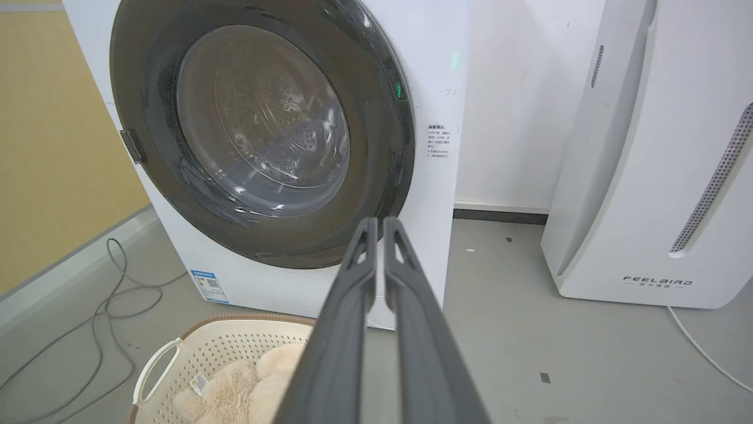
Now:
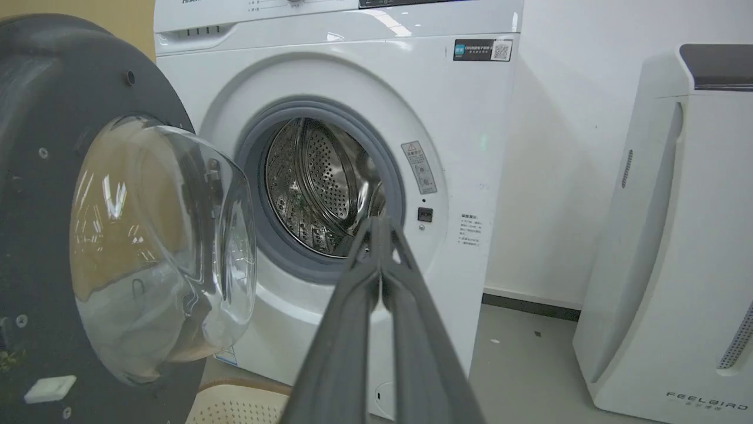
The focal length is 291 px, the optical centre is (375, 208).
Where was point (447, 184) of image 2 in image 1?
[411, 92]
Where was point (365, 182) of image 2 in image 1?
[329, 110]
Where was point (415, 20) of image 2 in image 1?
out of view
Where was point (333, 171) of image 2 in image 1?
[294, 100]
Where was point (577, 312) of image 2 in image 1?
[545, 216]
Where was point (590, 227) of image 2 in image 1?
[559, 133]
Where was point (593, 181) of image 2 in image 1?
[563, 85]
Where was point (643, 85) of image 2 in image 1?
out of view
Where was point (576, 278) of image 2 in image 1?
[545, 185]
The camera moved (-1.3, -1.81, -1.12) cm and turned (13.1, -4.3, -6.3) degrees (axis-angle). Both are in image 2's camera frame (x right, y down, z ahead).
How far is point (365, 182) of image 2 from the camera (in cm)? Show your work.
In image 1: (329, 110)
Lens distortion: small
Without the rotation = (329, 110) rotated by (-13.1, 4.3, 6.3) degrees = (360, 177)
Parallax in x = 360 - 365 = -5 px, too small to triangulate
Depth ≈ 86.7 cm
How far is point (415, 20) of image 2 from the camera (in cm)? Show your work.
In image 1: out of view, so can't triangulate
Depth ≈ 36.4 cm
